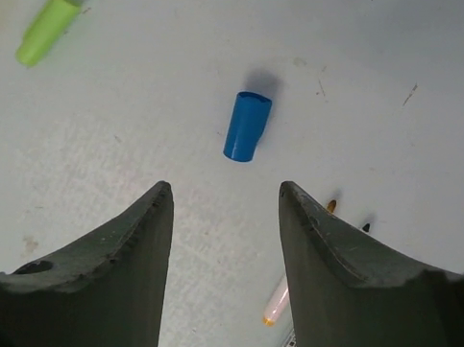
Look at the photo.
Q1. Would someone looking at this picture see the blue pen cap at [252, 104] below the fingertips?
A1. no

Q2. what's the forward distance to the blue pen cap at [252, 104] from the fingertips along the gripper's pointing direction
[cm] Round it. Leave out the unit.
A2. 5

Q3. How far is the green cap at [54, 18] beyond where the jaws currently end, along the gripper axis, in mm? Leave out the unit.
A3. 84

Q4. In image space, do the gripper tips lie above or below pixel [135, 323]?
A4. above

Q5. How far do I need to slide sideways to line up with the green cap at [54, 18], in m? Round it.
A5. 0.08 to the left

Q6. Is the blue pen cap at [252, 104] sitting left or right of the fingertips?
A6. right

